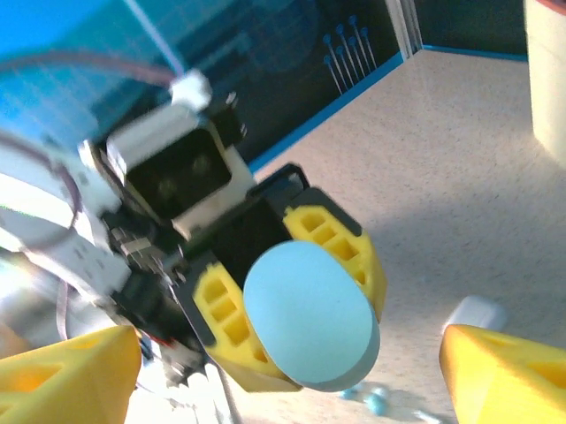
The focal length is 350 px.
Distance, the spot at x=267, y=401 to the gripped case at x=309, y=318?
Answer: 35.0 cm
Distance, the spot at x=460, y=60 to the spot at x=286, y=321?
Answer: 76.6 cm
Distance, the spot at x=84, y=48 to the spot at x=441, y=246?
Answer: 66.8 cm
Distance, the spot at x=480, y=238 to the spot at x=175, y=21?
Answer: 63.1 cm
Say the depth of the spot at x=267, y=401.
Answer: 41.6 cm
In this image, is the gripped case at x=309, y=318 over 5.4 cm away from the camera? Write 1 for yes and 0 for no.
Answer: 1
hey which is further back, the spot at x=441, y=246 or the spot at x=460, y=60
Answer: the spot at x=460, y=60
